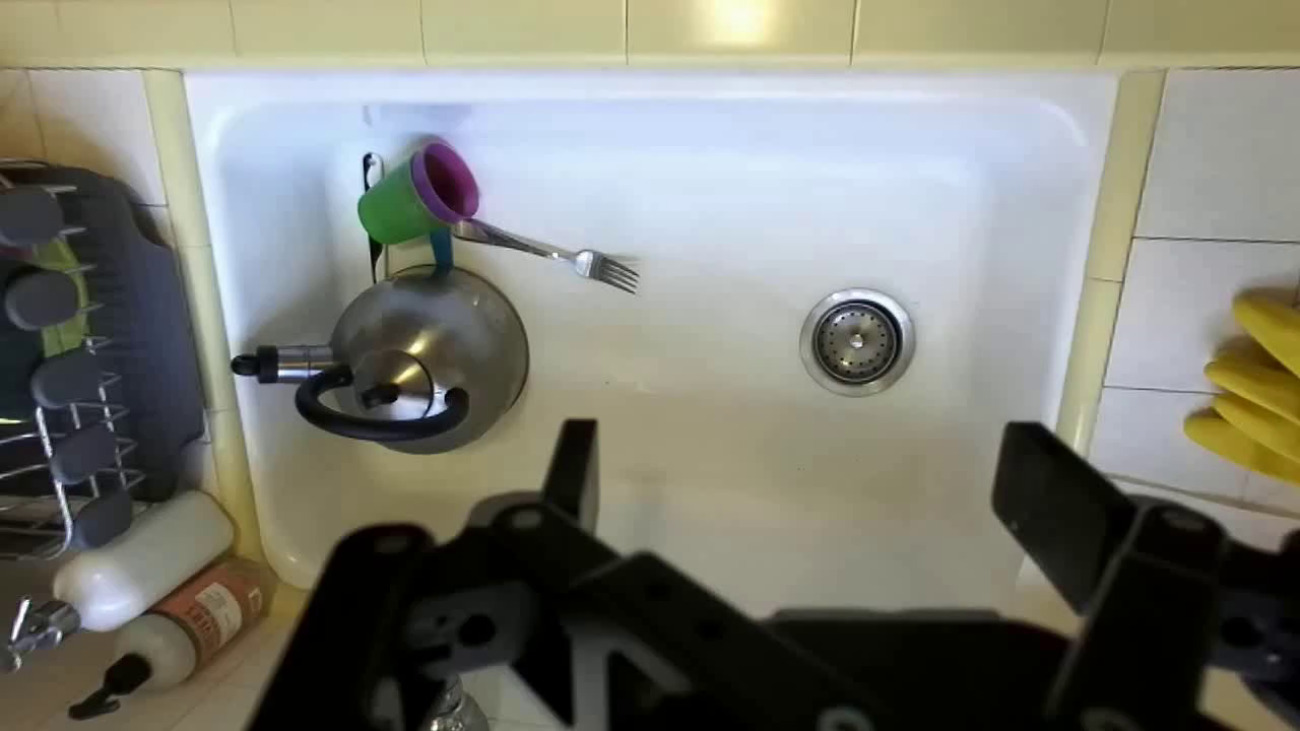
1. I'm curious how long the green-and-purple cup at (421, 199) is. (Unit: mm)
117 mm
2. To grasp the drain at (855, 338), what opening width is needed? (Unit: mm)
109 mm
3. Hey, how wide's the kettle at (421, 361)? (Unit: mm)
167 mm
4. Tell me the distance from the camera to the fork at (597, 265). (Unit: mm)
763 mm
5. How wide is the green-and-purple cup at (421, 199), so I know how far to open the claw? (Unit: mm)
69 mm
